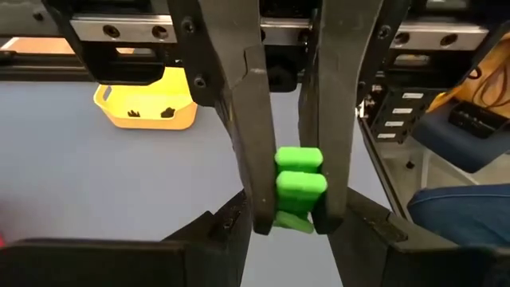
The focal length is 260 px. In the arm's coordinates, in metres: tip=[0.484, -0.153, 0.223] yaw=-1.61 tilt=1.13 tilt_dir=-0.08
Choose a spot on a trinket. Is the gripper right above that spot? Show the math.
Trinket: pixel (299, 187)
Spot straight below the gripper: (281, 191)
Offset right in the image ≈ -0.003 m
Offset up in the image ≈ -0.028 m
Image right, in the arm's axes = (cos(yaw), sin(yaw)) = (cos(-1.61), sin(-1.61)) = (-0.039, -0.999)
Image up, in the arm's axes = (-sin(yaw), cos(yaw)) = (0.999, -0.039)
Move = offset right × image right + offset up × image up = -0.003 × (-0.039, -0.999) + (-0.028) × (0.999, -0.039) = (-0.028, 0.004) m
Goal = tip + move = (0.484, -0.153) + (-0.028, 0.004) = (0.456, -0.149) m
Length of the move = √((-0.028)² + 0.004²) = 0.028 m
Lined up (within 0.02 m)? 0.028 ≥ 0.02, so no
